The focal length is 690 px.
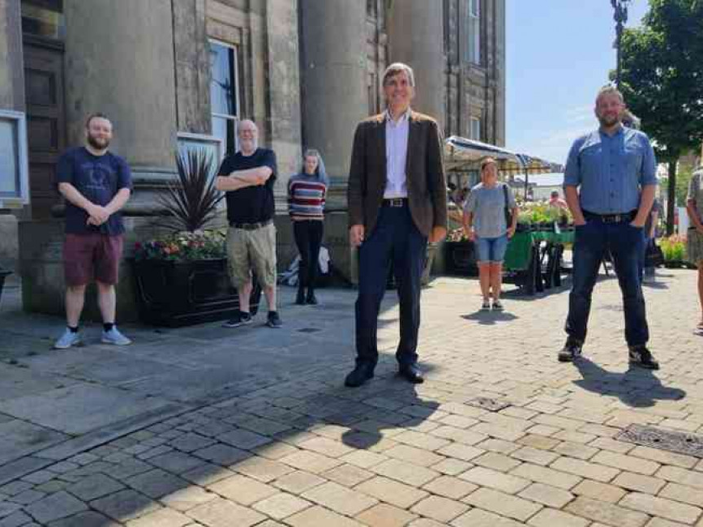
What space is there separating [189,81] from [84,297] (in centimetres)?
580

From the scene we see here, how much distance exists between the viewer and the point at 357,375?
444cm

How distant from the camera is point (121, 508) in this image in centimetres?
270

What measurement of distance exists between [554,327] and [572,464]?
152 inches

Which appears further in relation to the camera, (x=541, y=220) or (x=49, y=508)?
(x=541, y=220)

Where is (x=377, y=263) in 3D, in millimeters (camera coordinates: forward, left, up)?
(4564, -171, 3)

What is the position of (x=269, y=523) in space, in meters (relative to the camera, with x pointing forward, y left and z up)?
(2.54, 0.30, -0.95)

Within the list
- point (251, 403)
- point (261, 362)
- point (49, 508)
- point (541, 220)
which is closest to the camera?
point (49, 508)

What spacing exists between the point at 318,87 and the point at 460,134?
497 inches

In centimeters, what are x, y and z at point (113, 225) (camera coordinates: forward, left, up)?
(581, 198, 31)

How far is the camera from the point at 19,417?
3861mm

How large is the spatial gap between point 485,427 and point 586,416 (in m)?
0.62

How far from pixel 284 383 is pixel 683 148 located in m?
24.7

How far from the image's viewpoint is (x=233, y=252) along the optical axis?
21.5ft

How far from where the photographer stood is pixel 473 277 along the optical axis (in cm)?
1162

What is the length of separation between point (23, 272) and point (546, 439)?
230 inches

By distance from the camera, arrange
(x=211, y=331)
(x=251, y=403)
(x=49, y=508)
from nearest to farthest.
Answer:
(x=49, y=508) < (x=251, y=403) < (x=211, y=331)

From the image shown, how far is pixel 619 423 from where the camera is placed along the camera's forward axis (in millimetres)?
3609

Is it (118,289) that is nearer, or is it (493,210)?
(118,289)

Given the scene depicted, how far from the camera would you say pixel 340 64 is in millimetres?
10678

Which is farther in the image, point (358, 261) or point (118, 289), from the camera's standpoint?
point (118, 289)

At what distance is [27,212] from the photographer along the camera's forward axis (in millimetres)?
10125

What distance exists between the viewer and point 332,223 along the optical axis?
10.3 meters
